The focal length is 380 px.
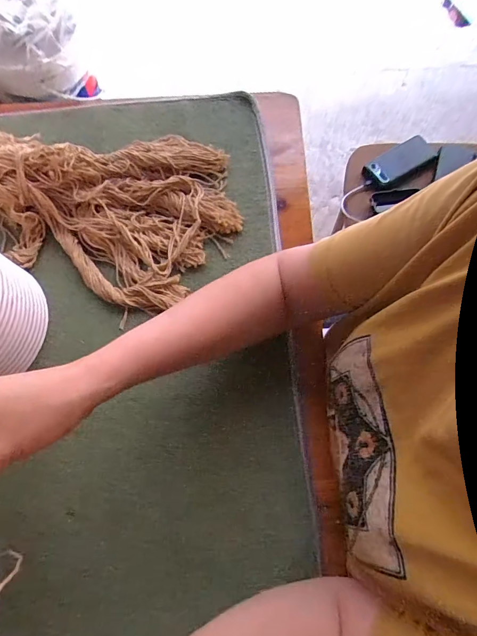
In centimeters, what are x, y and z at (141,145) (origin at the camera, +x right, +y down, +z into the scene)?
(-12.1, -21.5, 47.1)

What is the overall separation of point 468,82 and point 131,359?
175.2 cm

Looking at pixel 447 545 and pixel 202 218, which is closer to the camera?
pixel 447 545

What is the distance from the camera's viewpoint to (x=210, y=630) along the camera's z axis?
10.36 inches

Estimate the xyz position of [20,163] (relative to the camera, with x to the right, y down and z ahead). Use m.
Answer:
(-0.248, -0.175, 0.428)

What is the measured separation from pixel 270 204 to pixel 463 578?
407 mm

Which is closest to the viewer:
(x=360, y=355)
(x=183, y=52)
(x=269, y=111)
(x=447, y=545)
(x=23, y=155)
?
(x=447, y=545)

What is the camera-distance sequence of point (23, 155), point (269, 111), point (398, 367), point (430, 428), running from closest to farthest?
point (430, 428)
point (398, 367)
point (23, 155)
point (269, 111)

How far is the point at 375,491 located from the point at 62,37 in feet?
4.143

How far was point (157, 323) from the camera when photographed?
311mm

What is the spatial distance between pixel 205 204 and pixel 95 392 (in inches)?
11.04

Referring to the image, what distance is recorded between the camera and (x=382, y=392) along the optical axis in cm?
28.7

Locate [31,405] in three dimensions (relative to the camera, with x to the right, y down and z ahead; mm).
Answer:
(-130, 55, 236)

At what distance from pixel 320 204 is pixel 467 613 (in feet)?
4.102

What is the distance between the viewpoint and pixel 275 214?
0.480m

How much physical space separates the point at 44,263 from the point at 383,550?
1.472ft

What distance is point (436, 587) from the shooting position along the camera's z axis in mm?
219

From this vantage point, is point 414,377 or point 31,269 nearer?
point 414,377

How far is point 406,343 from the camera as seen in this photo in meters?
0.268

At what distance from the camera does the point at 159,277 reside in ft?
1.427

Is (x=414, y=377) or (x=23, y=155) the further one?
(x=23, y=155)

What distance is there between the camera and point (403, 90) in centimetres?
136.5

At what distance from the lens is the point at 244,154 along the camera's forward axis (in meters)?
0.497
